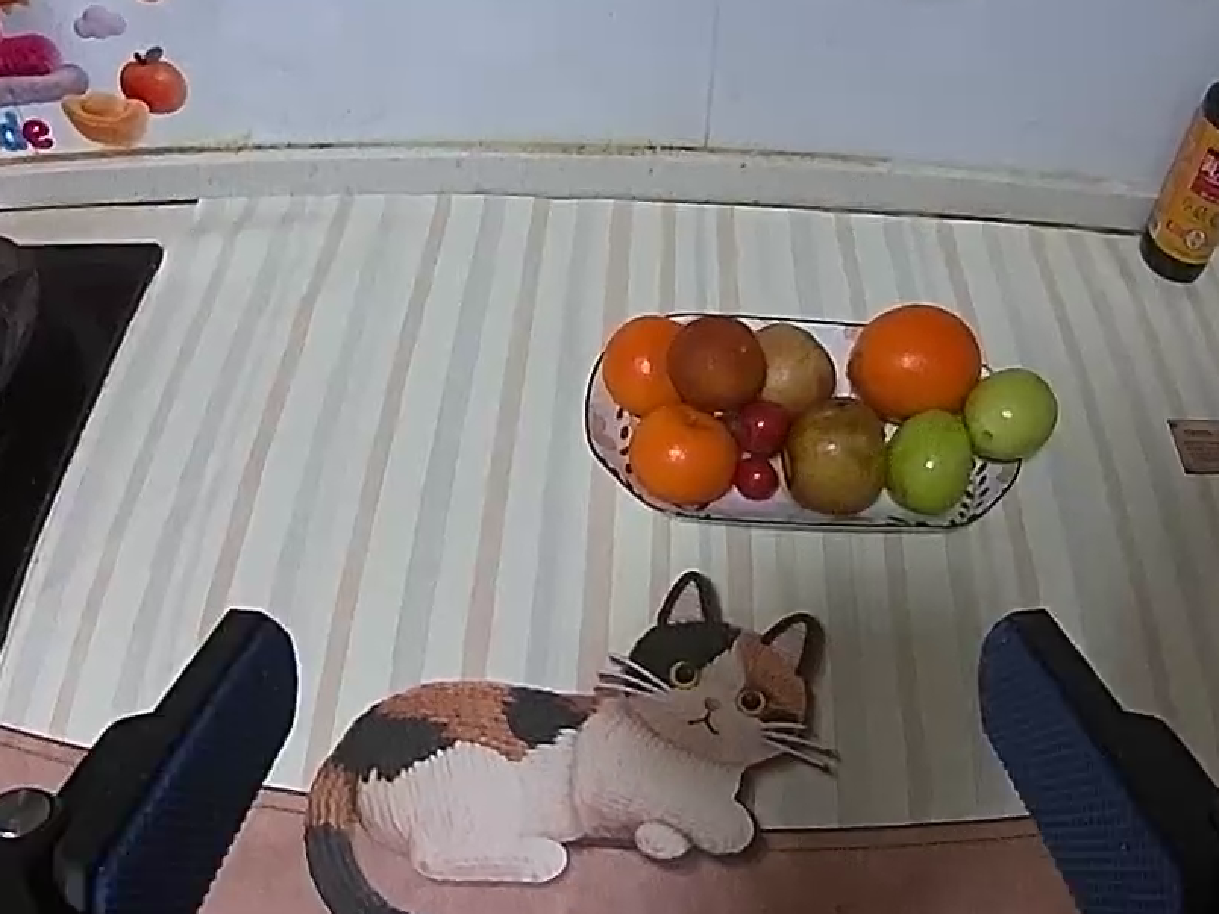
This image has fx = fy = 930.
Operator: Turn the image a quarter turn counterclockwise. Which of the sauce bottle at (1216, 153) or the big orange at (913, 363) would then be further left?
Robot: the sauce bottle
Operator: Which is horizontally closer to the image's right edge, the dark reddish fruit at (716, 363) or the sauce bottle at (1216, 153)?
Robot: the sauce bottle
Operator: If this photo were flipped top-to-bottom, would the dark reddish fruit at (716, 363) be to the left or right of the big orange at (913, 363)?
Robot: left
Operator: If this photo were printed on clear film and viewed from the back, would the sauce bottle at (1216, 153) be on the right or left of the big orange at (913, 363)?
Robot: left
